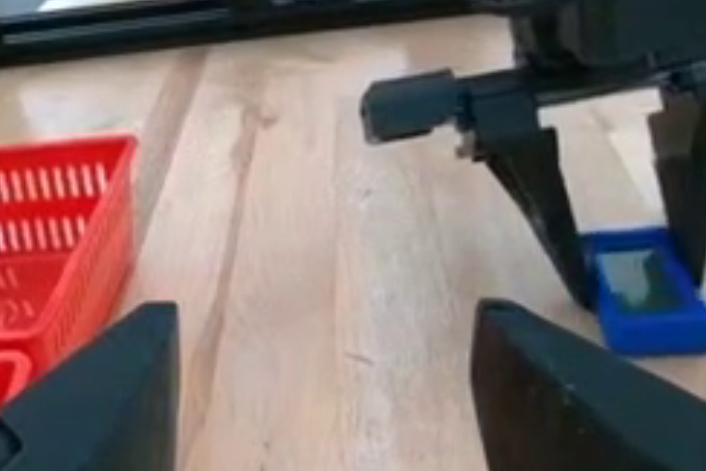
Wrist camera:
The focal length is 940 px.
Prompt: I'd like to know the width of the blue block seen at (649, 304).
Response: 36 millimeters

